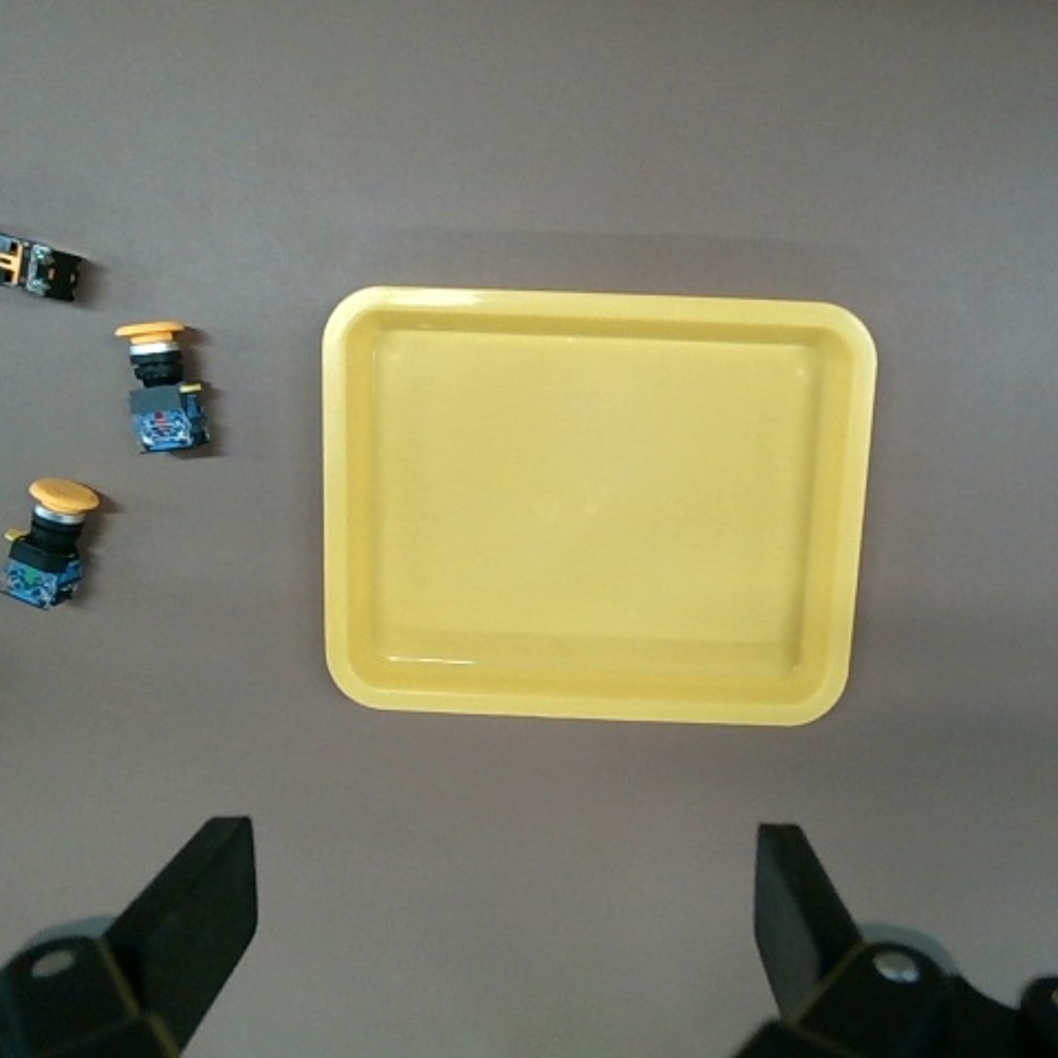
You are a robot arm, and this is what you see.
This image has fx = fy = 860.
Going from the yellow-capped button at x=65, y=497 to the shallow yellow plastic tray at x=598, y=494, what are the camera-frame left/right, up/down and forward/back distances? Roughly is fine.
Answer:
Right 13in, then up 0in, then forward 1in.
Would the shallow yellow plastic tray at x=598, y=494 turn out narrow enough for fingers spreading to 8in? True or false?
Answer:
False.
